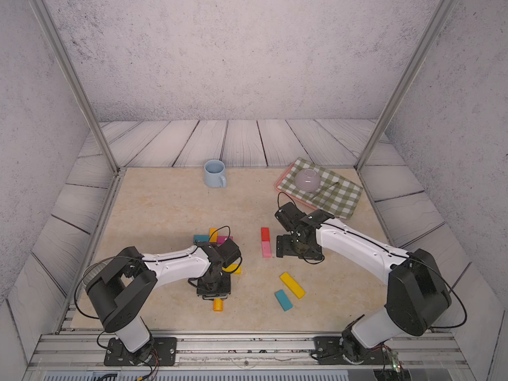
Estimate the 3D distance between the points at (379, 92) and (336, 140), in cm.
24.7
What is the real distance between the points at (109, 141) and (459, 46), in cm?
126.9
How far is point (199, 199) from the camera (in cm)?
112.8
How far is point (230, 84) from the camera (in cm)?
96.4
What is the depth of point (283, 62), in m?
0.904
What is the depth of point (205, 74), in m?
0.938
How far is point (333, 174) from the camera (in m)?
1.186
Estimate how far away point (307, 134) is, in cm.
114.1
